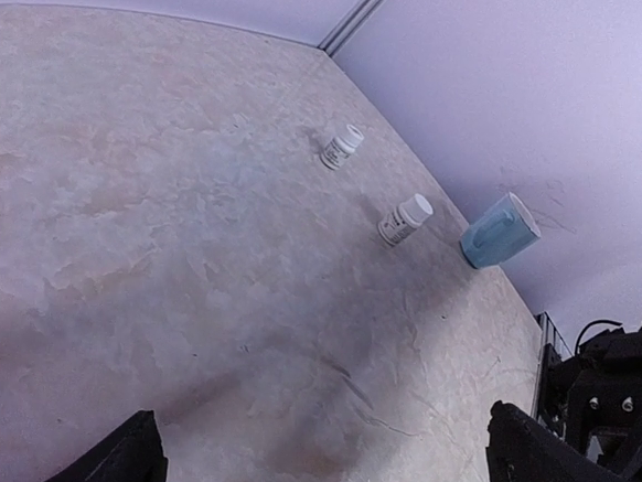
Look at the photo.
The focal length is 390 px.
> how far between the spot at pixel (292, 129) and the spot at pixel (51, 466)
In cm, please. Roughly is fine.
41 centimeters.
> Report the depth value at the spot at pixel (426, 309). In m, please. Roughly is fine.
0.41 meters.
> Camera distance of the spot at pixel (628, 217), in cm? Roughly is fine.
57 centimeters.
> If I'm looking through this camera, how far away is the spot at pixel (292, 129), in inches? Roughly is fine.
18 inches.
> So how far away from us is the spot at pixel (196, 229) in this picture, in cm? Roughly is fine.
27 centimeters.
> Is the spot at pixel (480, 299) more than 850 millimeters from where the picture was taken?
No.
